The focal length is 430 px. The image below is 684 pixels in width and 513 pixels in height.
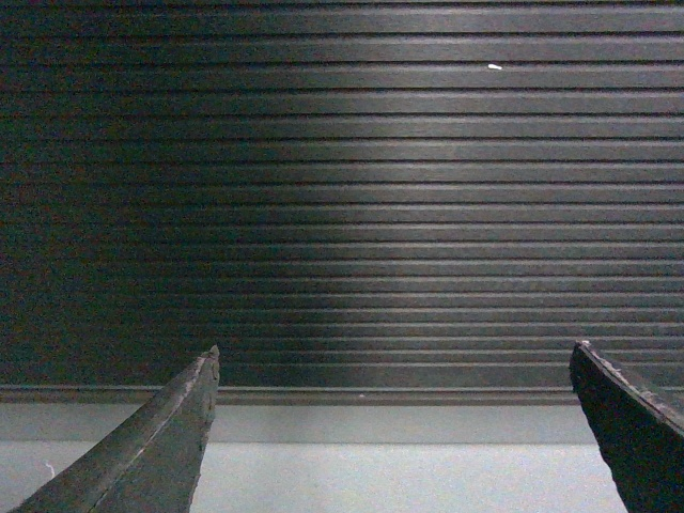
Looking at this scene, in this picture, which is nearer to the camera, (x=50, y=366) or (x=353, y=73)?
(x=353, y=73)

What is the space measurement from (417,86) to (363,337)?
29.8 cm

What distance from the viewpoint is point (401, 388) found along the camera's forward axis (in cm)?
57.0

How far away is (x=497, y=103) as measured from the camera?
0.390 m

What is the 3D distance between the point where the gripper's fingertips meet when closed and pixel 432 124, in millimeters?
344

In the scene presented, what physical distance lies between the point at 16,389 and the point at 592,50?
76.7cm

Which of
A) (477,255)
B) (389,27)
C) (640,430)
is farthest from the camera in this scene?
(477,255)

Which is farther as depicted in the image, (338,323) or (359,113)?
(338,323)

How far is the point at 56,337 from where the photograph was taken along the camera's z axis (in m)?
0.534

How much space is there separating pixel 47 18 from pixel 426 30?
325 mm

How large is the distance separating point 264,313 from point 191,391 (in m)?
0.442

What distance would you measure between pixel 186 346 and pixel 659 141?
0.575 m

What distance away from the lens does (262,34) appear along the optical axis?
37.0cm

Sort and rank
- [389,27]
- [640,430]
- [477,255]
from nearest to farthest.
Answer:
[640,430]
[389,27]
[477,255]

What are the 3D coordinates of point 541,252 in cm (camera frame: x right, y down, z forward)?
(21.1, -1.3, 47.5)

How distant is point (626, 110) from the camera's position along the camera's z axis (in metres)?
0.396

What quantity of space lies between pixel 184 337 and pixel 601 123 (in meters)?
0.518

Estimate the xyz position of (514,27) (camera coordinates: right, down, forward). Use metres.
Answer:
(0.139, -0.203, 0.365)

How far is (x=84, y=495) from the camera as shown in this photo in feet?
0.204

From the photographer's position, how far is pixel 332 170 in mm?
424

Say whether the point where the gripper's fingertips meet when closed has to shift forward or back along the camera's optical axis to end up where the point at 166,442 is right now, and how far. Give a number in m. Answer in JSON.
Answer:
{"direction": "back", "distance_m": 0.025}

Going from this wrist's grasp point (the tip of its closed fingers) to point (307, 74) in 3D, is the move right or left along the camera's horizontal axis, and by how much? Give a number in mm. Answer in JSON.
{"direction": "left", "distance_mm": 48}

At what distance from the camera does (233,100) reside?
395mm

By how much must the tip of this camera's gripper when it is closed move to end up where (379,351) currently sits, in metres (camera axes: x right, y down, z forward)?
(0.028, 0.087, 0.447)

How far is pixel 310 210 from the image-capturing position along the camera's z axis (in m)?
0.448

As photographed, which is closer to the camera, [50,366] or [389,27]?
[389,27]

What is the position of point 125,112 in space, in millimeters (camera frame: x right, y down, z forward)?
(-212, -143, 402)
